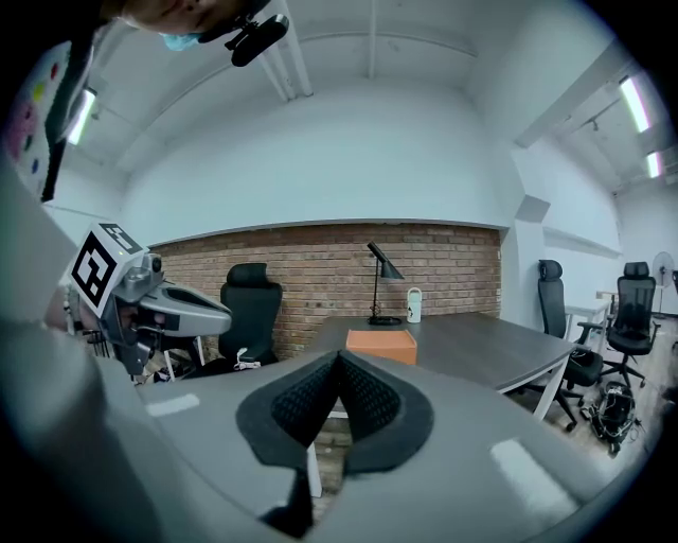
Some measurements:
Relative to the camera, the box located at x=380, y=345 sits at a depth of 526mm.
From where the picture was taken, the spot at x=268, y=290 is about 1079mm away.
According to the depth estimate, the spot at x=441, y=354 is 526mm from the camera.
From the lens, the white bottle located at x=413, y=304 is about 957mm away.
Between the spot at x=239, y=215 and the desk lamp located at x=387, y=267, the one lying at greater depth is the spot at x=239, y=215.
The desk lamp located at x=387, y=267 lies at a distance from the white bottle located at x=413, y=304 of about 297mm.
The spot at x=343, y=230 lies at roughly 1170mm from the camera.
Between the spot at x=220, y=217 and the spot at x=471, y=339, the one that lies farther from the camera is the spot at x=220, y=217.
